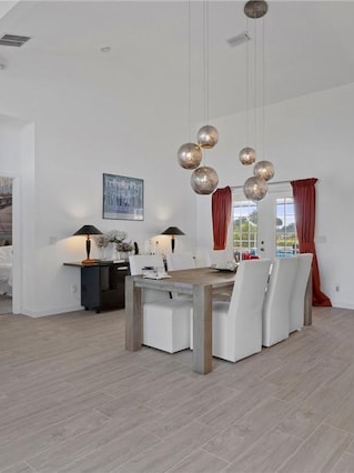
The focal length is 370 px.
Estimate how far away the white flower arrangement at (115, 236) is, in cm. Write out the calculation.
Edges: (104, 235), (127, 237)
Actual size ≈ 39.8 cm
Size in the image = √((127 − 104)² + (237 − 235)²) = 23 px
Distance = focal length × actual size ÷ size in the image = 370 × 39.8 ÷ 23 = 640.3 cm
